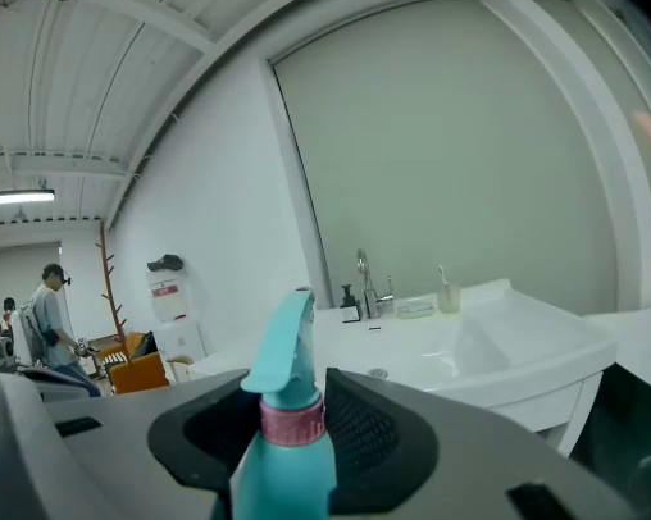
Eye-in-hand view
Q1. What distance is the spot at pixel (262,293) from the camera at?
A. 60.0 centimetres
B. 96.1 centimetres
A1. B

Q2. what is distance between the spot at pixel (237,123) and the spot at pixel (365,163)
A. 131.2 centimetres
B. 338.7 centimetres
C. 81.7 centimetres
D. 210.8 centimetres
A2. C

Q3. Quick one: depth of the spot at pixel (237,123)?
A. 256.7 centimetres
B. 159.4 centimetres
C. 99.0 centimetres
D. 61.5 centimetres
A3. C

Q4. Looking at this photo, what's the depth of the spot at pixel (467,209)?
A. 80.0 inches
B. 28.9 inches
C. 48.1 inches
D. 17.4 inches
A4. B

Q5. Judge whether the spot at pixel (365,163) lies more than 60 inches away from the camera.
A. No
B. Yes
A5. A

